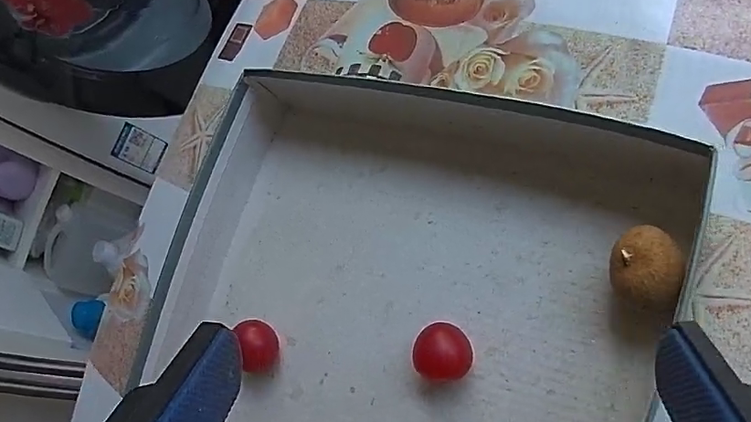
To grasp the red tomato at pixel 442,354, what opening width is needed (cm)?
Approximately 2.1cm.

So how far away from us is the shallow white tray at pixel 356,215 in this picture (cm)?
Roughly 24.1cm.

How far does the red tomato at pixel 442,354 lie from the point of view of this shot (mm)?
Its depth is about 186mm.

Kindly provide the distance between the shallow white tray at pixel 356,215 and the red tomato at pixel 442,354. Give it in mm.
Roughly 80mm in a straight line.

